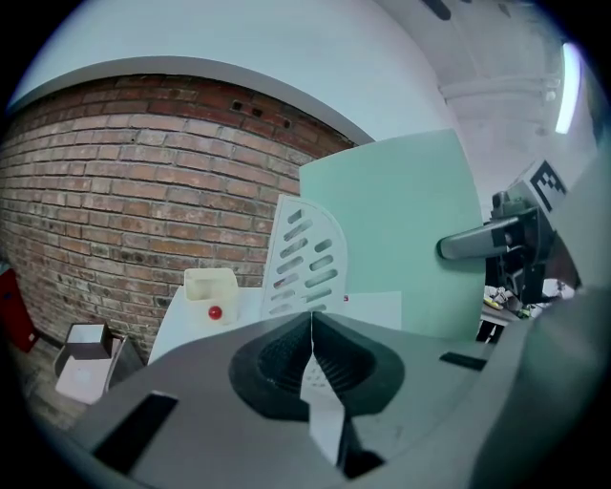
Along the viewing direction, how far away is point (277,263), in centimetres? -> Approx. 20.3 centimetres
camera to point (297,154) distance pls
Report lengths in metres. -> Approx. 0.512 metres
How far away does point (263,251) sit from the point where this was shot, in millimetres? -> Approx. 551 millimetres
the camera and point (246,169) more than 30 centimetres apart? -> Yes
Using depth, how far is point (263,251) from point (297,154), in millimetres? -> Approx. 408 millimetres
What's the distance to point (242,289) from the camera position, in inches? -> Approx. 18.4 inches
